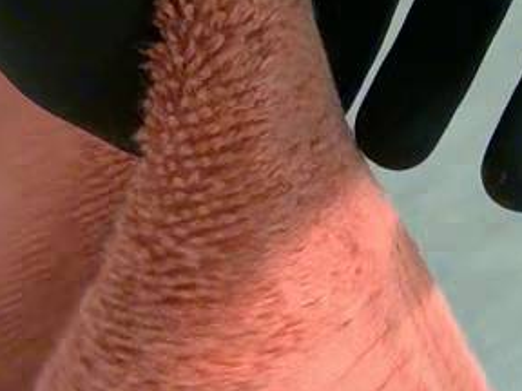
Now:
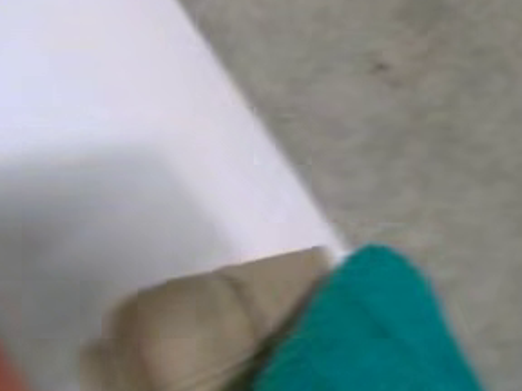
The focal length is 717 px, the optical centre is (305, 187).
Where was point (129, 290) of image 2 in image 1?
out of view
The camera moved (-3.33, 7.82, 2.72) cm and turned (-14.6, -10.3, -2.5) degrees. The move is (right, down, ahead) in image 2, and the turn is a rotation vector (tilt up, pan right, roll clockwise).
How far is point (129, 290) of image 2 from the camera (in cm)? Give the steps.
In image 1: out of view, so can't triangulate
Depth: about 32.5 cm
